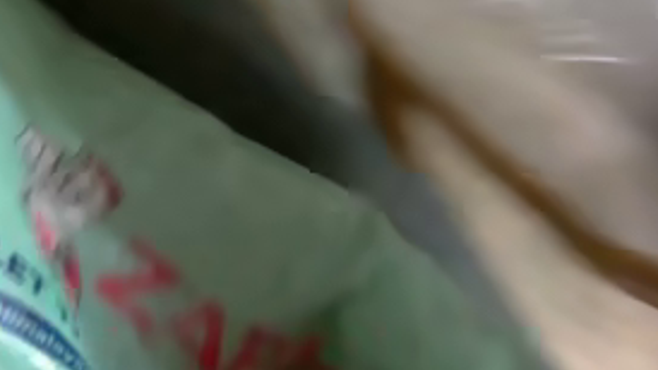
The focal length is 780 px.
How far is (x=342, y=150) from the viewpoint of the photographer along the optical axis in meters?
0.125

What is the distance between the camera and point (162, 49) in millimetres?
119

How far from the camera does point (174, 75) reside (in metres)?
0.120

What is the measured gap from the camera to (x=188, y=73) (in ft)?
0.396

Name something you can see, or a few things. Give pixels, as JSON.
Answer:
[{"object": "pale crinkled bag", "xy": [637, 150]}]

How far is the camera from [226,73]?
0.398ft

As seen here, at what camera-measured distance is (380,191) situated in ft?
0.417

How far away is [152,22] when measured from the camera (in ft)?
0.387
